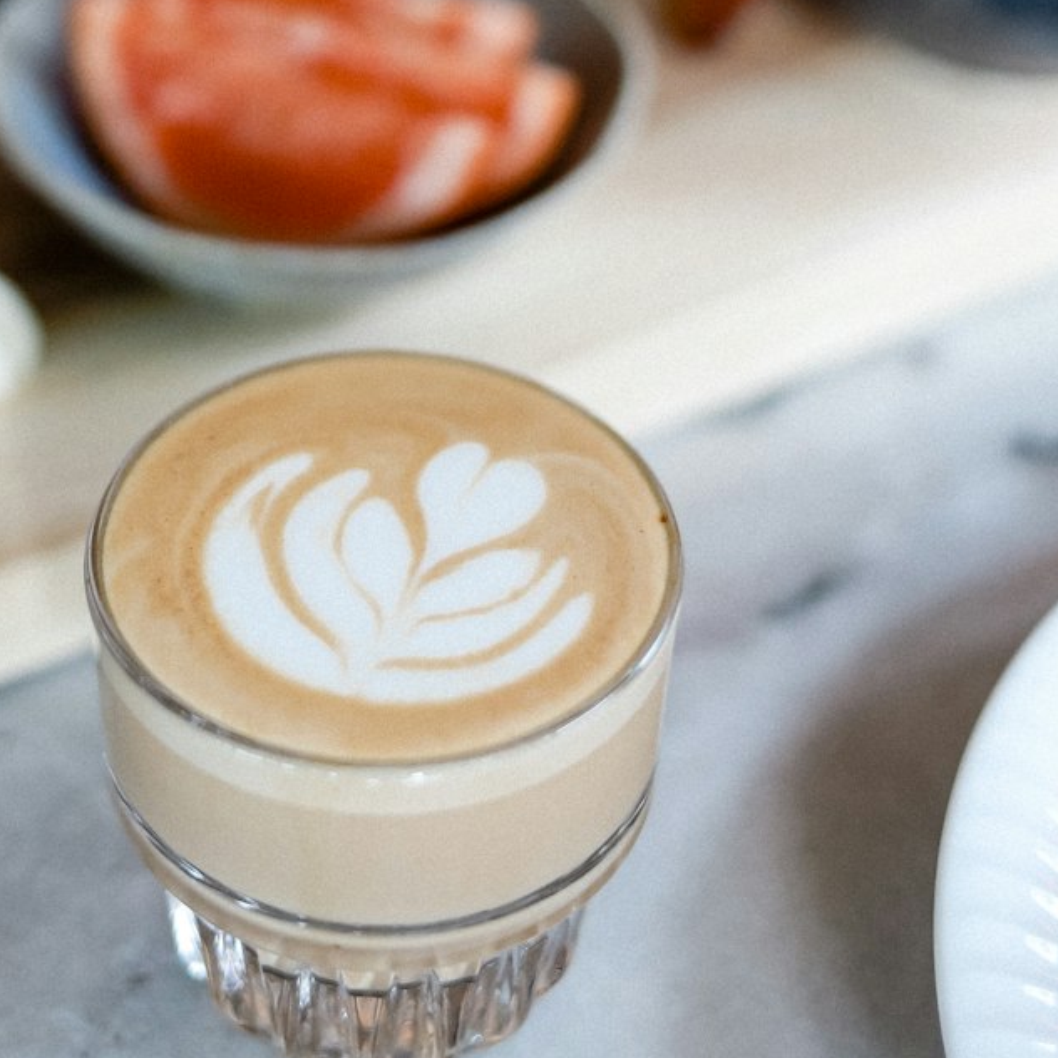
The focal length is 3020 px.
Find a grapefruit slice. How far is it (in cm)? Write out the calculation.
Position in the image: (295, 119)
Edges: (74, 79), (546, 164)
Span in pixels = √((546 − 74)² + (164 − 79)²) = 480 px
Real span ≈ 8.9 cm
Depth = focal length × real span / span in pixels = 3020 × 8.9 / 480 = 56.0 cm
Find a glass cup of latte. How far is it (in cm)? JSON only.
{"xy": [380, 693], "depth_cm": 42.6}
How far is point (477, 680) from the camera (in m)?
0.428
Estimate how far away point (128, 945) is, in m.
0.474
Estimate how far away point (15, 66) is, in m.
0.574
